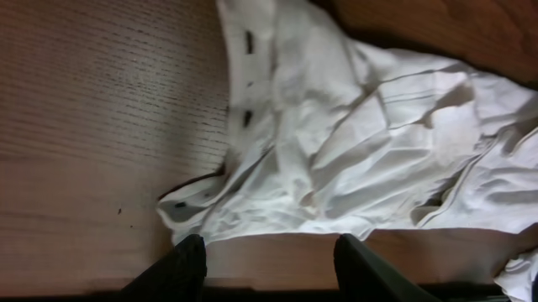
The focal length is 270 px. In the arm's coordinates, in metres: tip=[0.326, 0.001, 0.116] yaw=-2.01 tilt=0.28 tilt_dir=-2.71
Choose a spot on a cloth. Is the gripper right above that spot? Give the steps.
Cloth: pixel (378, 145)
Going straight down, the gripper lands at: (232, 95)
Offset right in the image ≈ 0.116 m
Offset up in the image ≈ -0.046 m
Image right, in the arm's axes = (cos(yaw), sin(yaw)) = (cos(-2.01), sin(-2.01)) = (-0.425, -0.905)
Image up, in the arm's axes = (-sin(yaw), cos(yaw)) = (0.905, -0.425)
Move = offset right × image right + offset up × image up = 0.116 × (-0.425, -0.905) + (-0.046) × (0.905, -0.425) = (-0.091, -0.085) m
Goal = tip + move = (0.326, 0.001) + (-0.091, -0.085) = (0.235, -0.084) m
Distance to move = √((-0.091)² + (-0.085)²) = 0.125 m
Lined up (within 0.02 m)? 0.125 ≥ 0.02, so no
